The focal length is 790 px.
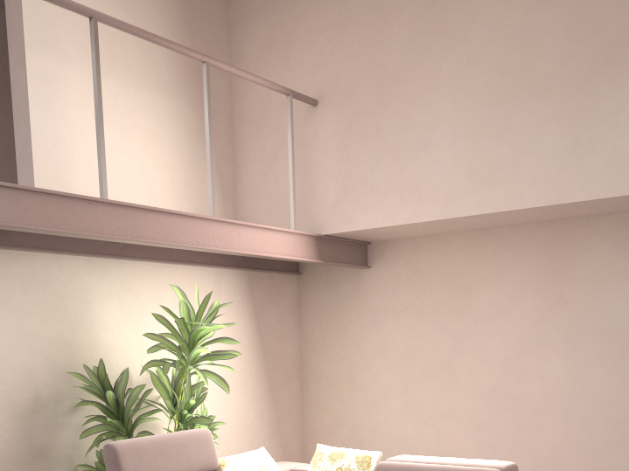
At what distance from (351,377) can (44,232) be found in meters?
3.29

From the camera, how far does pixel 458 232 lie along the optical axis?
6.24 m

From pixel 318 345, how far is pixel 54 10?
125 inches

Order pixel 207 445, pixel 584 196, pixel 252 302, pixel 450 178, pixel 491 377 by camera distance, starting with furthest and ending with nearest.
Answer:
1. pixel 252 302
2. pixel 491 377
3. pixel 450 178
4. pixel 584 196
5. pixel 207 445

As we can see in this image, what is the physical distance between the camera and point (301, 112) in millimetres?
6333

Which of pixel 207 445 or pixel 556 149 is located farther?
pixel 556 149

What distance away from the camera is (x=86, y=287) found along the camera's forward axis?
16.8ft

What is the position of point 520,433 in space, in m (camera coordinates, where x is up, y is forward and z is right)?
(-1.45, 5.77, 1.54)

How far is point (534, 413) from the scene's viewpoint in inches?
226

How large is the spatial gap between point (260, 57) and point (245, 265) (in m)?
1.56

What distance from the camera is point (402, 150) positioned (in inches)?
229

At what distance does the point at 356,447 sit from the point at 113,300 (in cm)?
251

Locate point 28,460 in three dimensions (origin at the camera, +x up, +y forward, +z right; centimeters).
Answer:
(-132, 456, -172)

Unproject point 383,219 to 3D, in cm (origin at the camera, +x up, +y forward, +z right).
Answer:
(10, 584, 49)

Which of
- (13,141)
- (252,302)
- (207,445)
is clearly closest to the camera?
(207,445)

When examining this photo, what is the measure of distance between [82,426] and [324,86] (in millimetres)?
3026

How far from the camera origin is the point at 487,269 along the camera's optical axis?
239 inches

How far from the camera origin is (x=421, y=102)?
5764 mm

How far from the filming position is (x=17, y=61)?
518 cm

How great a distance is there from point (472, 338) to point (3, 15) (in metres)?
4.66

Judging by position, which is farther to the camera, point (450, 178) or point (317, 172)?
point (317, 172)

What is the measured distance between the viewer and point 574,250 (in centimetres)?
573
